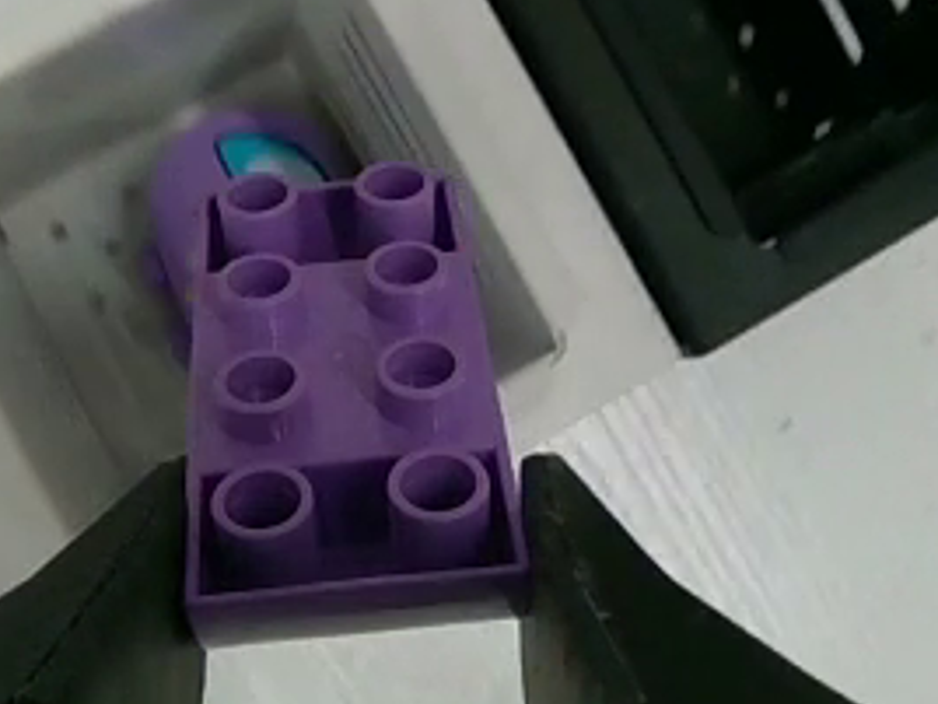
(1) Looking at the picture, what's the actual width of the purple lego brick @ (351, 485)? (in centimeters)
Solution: 3.0
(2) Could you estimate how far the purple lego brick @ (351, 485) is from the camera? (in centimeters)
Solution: 13.1
